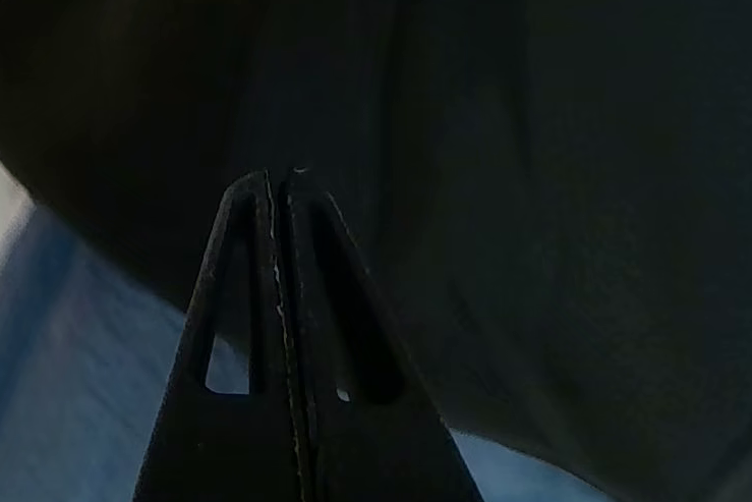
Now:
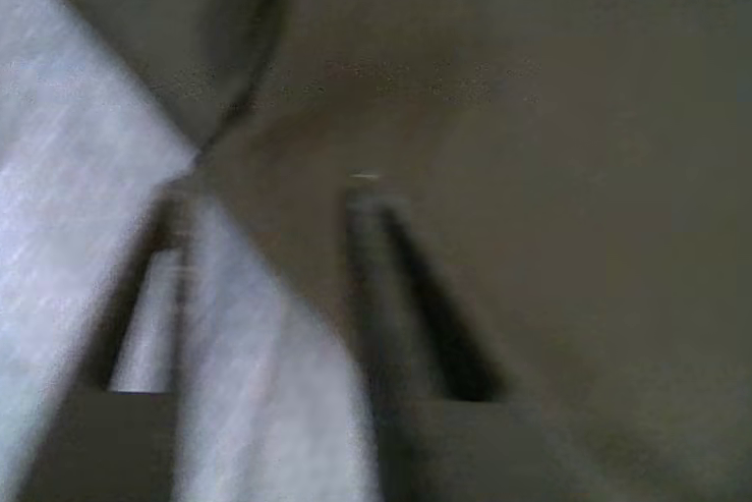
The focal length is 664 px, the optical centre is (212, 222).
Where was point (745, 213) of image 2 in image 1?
out of view
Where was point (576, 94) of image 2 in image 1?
out of view
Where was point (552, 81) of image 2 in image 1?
out of view
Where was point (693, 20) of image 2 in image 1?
out of view
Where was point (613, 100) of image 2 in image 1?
out of view
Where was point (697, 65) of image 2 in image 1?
out of view
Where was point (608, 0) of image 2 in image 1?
out of view
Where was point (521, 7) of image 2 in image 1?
out of view
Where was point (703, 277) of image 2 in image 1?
out of view
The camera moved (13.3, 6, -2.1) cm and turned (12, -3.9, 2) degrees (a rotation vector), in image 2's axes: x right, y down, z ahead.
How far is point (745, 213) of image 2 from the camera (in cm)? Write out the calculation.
Same point in image 1: out of view, so can't triangulate
Estimated depth ≈ 21.0 cm
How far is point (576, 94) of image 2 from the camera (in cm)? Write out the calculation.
Same point in image 1: out of view, so can't triangulate
Estimated depth ≈ 21.1 cm
